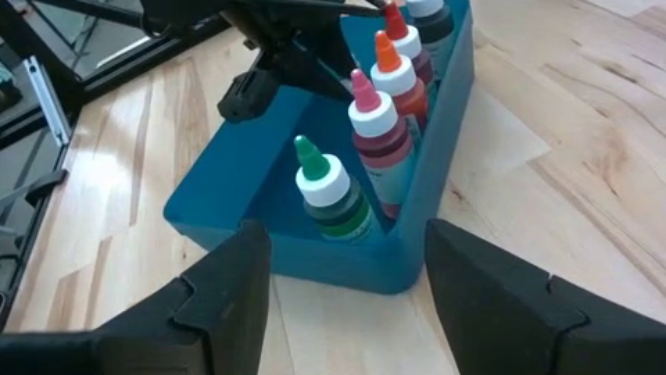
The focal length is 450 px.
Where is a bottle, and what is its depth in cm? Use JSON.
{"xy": [382, 140], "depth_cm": 27.2}
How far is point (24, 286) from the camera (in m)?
0.463
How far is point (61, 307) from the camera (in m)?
0.415
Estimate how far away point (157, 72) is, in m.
0.735
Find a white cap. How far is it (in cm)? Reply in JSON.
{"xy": [323, 190], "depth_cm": 24.2}
